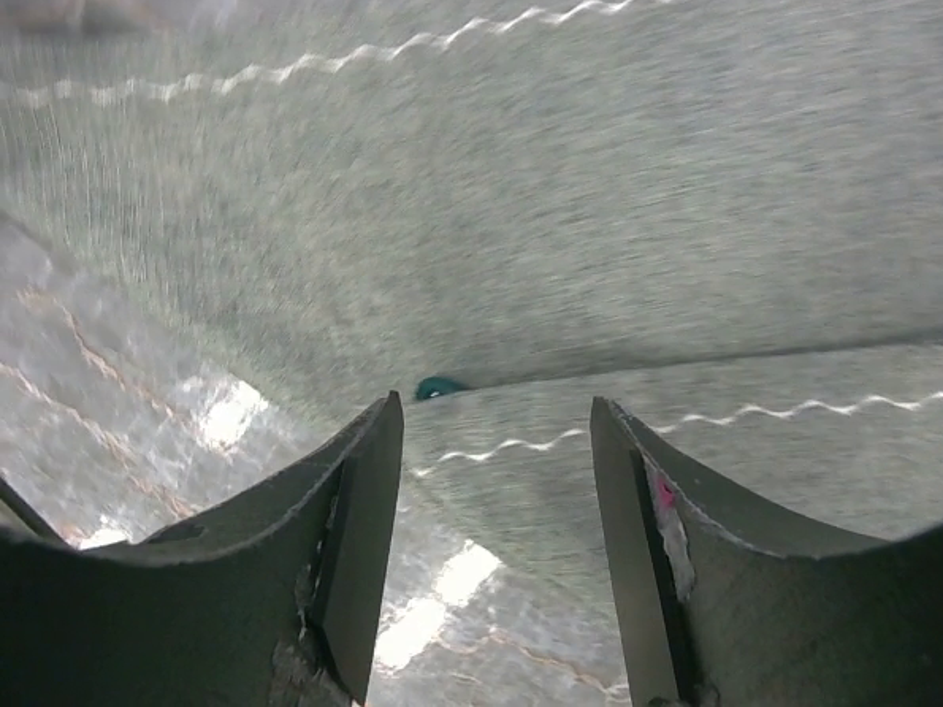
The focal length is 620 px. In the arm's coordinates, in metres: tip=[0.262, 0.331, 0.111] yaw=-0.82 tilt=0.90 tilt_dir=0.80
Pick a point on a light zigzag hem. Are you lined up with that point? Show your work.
Light zigzag hem: pixel (103, 95)
Spot straight below the gripper: (510, 392)
Offset right in the image ≈ -0.164 m
Offset up in the image ≈ 0.119 m
Image right, in the arm's axes = (cos(yaw), sin(yaw)) = (cos(-0.82), sin(-0.82)) = (0.682, -0.731)
Image up, in the arm's axes = (-sin(yaw), cos(yaw)) = (0.731, 0.682)
Move = offset right * image right + offset up * image up = -0.164 * (0.682, -0.731) + 0.119 * (0.731, 0.682) = (-0.025, 0.201) m
Goal = tip + move = (0.262, 0.331) + (-0.025, 0.201) = (0.237, 0.532) m
Length of the move = sqrt((-0.025)^2 + 0.201^2) = 0.203 m
Lined up (within 0.02 m)? 0.203 >= 0.02, so no
